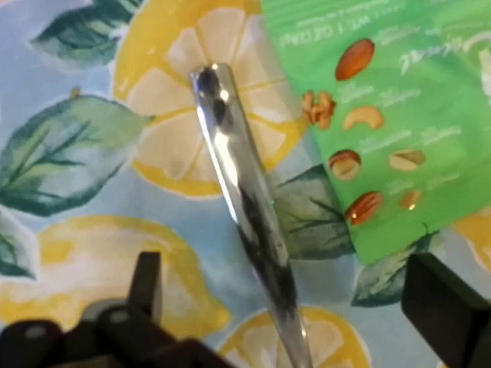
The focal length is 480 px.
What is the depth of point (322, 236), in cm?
18.4
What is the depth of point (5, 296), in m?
0.182
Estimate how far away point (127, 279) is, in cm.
18.3
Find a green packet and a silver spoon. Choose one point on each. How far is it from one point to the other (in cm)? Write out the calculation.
Green packet: at (405, 129), depth ≈ 16.5 cm
Silver spoon: at (256, 222), depth ≈ 17.5 cm
Gap across the image ≈ 5.9 cm
Depth gap = 17.5 - 16.5 = 1.0 cm
Distance = √(gap across the image² + depth gap²) = √(5.9² + 1.0²) = 6.0 cm
